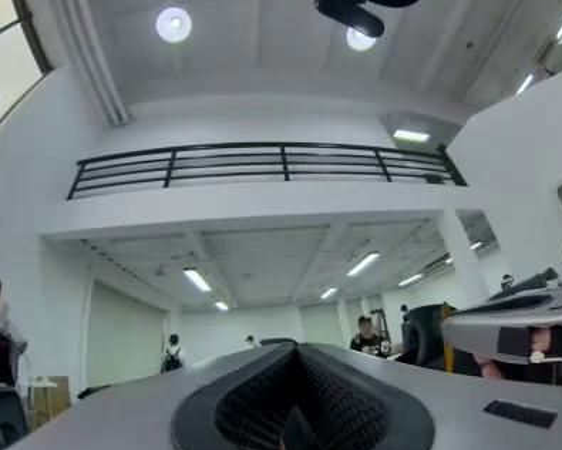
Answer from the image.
I want to know how far pixel (369, 258) is from the camera. (Unit: metres) Roughly is fine. 3.6m
What is the distance between the camera and pixel (231, 133), in metres? Roughly is fine. 3.2m
Tell me the distance between the camera and pixel (372, 306). (Unit: metres) Roughly is fine. 7.1m
Is the gap between the camera and pixel (154, 126) smaller than 1.9m? no
What's the depth to pixel (327, 275), in metres? Roughly is fine. 5.0m
Range to pixel (151, 195), in metres? Roughly is fine. 2.1m
